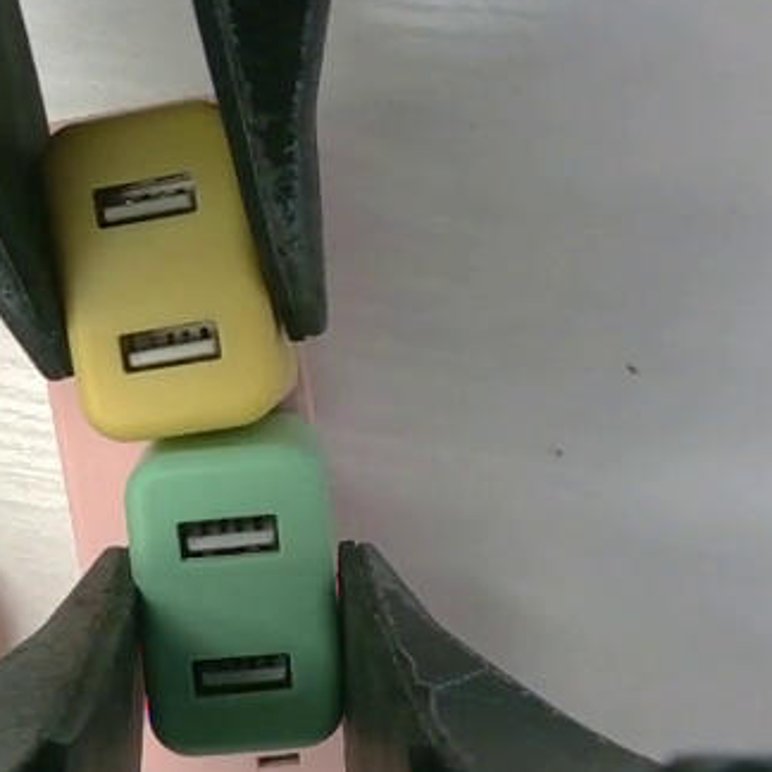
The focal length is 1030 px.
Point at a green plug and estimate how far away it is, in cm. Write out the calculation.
Location: (232, 601)
Edges: (220, 434), (255, 749)
Apparent size = sqrt((255 - 220)^2 + (749 - 434)^2) = 317 px
Physical size ≈ 4.0 cm
Distance from the camera = focal length * physical size / apparent size = 1030 * 4.0 / 317 = 13.0 cm
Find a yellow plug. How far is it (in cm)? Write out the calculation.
Location: (167, 272)
Edges: (126, 112), (199, 432)
Apparent size = sqrt((199 - 126)^2 + (432 - 112)^2) = 328 px
Physical size ≈ 4.0 cm
Distance from the camera = focal length * physical size / apparent size = 1030 * 4.0 / 328 = 12.6 cm
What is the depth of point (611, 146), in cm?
18.4
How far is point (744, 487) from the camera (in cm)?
19.2
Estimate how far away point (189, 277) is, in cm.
12.3
